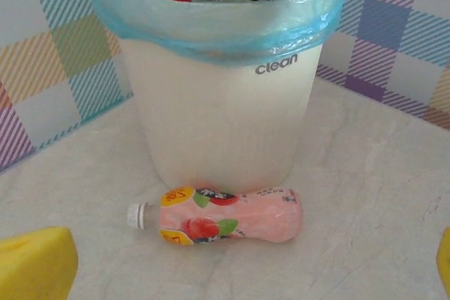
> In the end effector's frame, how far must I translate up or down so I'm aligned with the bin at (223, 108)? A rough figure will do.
Down: 4 inches
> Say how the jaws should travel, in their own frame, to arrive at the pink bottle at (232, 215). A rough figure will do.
Left: 1 inch, down: 9 inches, forward: 10 inches
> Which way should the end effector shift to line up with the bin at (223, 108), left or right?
Left
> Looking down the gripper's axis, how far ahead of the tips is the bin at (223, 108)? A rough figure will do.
Approximately 11 inches
